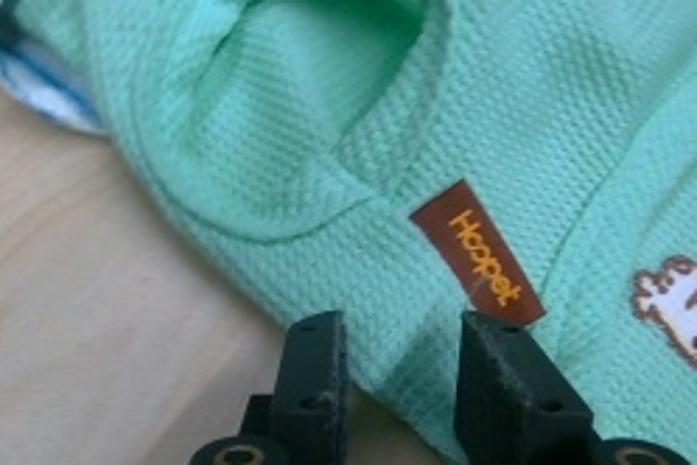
Which way the mint-green cloth at 692,149 moves to reach the brown label, left or right in the image: left.
For the mint-green cloth at 692,149 versus the brown label in the camera frame, the vertical direction is up.
